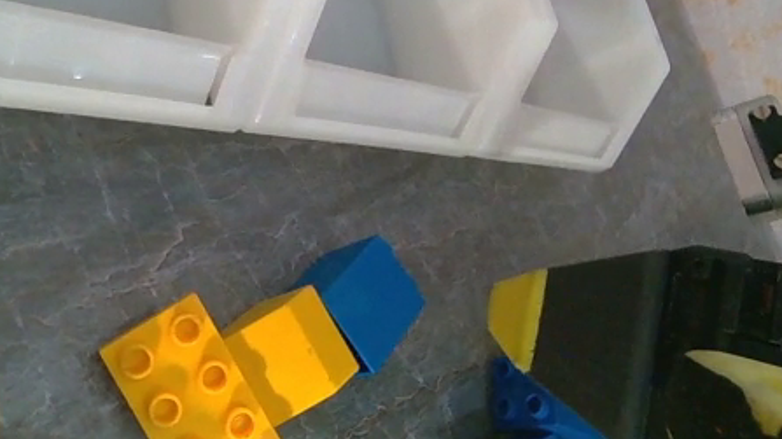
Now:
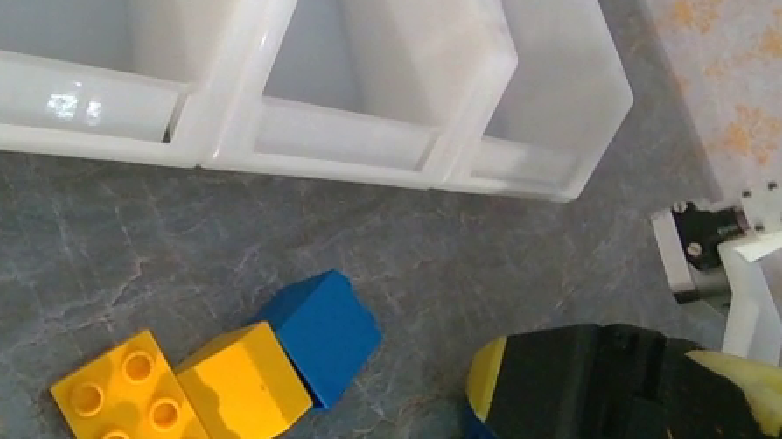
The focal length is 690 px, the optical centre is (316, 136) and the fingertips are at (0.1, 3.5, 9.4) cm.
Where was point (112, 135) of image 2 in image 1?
[156, 97]
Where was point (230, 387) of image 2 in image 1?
[276, 351]
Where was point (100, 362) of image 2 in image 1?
[148, 325]
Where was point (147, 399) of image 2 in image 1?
[196, 362]
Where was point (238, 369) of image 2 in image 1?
[285, 333]
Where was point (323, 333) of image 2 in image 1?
[368, 298]
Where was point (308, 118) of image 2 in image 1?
[349, 82]
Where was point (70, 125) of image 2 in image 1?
[115, 86]
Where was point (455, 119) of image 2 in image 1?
[494, 85]
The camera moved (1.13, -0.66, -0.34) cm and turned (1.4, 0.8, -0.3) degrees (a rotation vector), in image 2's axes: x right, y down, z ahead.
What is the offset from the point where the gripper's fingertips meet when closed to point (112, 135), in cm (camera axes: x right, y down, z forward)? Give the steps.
Same point in image 1: (156, 97)
Lens distortion: small
With the camera's turn undone = (156, 97) rotated by (-1.4, -0.8, 0.3) degrees = (146, 113)
Shift in x = 146 - 112 = 34 px
Pixels from centre = 146 - 316 = -170 px
Depth = (focal length * move right - pixels from centre * move ahead) / shift = (690 * 1.13 - (-170) * (-0.34)) / 34 = (779.7 - 57.8) / 34 = 721.9 / 34 = 21.2 cm
Right of the camera = (x - centre x) * depth / focal length = (112 - 316) * 21.2 / 690 = -6.3 cm
Down from the camera = (y - centre y) * depth / focal length = (135 - 136) * 21.2 / 690 = 0.0 cm
From the fingertips = (right, down, depth) - fingertips = (-6.3, 0.0, 21.2) - (0.1, 3.5, 9.4) = (-6.4, -3.5, 11.8) cm
Between the fingers? no
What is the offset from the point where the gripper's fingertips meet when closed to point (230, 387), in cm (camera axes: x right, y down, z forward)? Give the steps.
Same point in image 1: (276, 351)
Lens distortion: small
With the camera's turn undone = (276, 351) rotated by (-1.4, -0.8, 0.3) degrees = (265, 370)
Shift in x = 265 - 230 = 35 px
Pixels from centre = 265 - 316 = -51 px
Depth = (focal length * move right - pixels from centre * move ahead) / shift = (690 * 1.13 - (-51) * (-0.34)) / 35 = (779.7 - 17.34) / 35 = 762.36 / 35 = 21.8 cm
Right of the camera = (x - centre x) * depth / focal length = (230 - 316) * 21.8 / 690 = -2.7 cm
Down from the camera = (y - centre y) * depth / focal length = (387 - 136) * 21.8 / 690 = 7.9 cm
From the fingertips = (right, down, depth) - fingertips = (-2.7, 7.9, 21.8) - (0.1, 3.5, 9.4) = (-2.8, 4.4, 12.4) cm
Between the fingers? no
